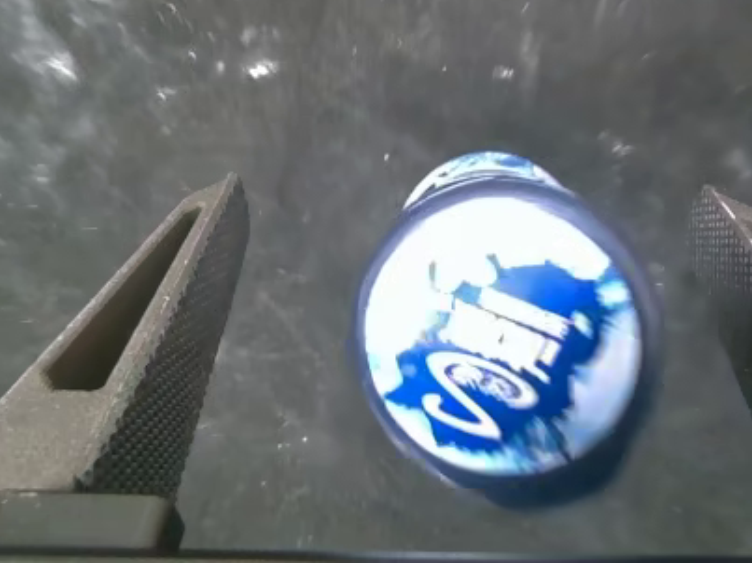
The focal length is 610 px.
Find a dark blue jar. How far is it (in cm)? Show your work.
Pixel: (506, 319)
Endpoints: (378, 255), (642, 409)
Apparent size = sqrt((642 - 378)^2 + (409 - 255)^2) = 306 px
Real size ≈ 4.5 cm
Distance from the camera = focal length * real size / apparent size = 610 * 4.5 / 306 = 9.0 cm
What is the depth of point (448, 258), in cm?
9.1
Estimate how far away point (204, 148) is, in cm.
17.2
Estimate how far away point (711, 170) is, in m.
0.162
